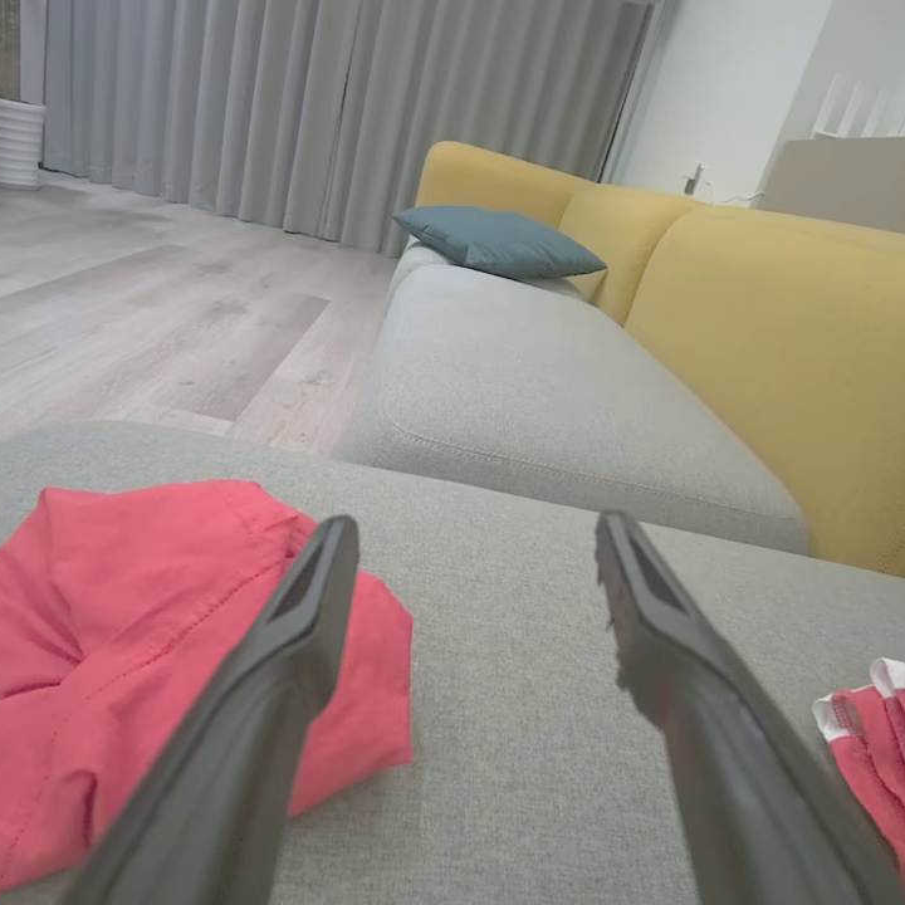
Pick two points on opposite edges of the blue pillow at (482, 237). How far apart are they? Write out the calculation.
Physical size ≈ 64.3 cm
Edges: (395, 216), (604, 268)
Apparent size = √((604 - 395)² + (268 - 216)²) = 215 px
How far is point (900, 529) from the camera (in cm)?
68.1
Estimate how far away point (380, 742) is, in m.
0.21
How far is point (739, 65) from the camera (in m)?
2.00
